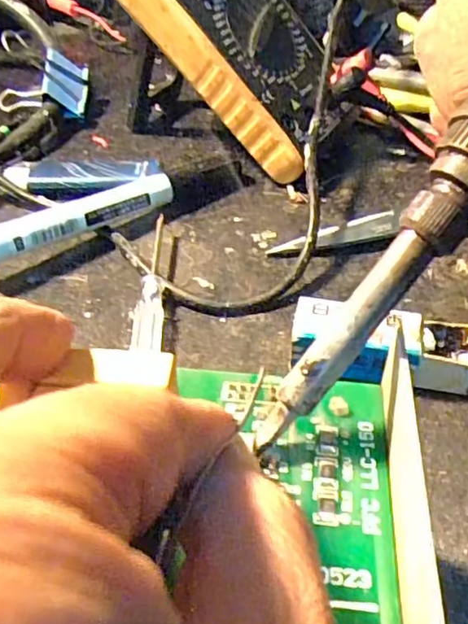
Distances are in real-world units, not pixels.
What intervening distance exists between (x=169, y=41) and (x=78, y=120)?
9.8 cm

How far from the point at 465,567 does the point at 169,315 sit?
145 millimetres

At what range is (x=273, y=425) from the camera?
12.2 centimetres

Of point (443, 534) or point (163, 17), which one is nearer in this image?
point (443, 534)

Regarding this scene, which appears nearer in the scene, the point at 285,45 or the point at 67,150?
the point at 285,45

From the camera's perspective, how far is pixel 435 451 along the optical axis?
0.198m

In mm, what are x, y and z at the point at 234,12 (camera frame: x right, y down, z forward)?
(1, -150, 306)

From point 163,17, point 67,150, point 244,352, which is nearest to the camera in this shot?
point 244,352

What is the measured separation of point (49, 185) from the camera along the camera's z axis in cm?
31.3

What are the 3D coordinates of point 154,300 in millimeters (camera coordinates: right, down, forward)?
(-32, -4, 241)

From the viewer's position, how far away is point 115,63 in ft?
1.470

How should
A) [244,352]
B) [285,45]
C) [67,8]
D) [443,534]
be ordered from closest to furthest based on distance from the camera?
[443,534], [244,352], [285,45], [67,8]

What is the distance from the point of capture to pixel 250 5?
316 millimetres

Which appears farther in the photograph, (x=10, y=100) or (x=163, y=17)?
(x=10, y=100)

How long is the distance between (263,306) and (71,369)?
0.140 m

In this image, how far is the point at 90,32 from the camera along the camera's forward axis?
48.4 centimetres

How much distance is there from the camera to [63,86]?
1.218ft

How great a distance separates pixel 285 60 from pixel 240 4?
1.38 inches

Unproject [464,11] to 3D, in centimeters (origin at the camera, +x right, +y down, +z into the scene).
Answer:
(4.8, -6.3, 12.7)

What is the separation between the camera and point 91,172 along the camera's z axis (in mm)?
316

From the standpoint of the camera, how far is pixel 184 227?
0.294 m

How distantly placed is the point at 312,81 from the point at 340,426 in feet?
0.796

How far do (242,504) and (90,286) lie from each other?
196 mm
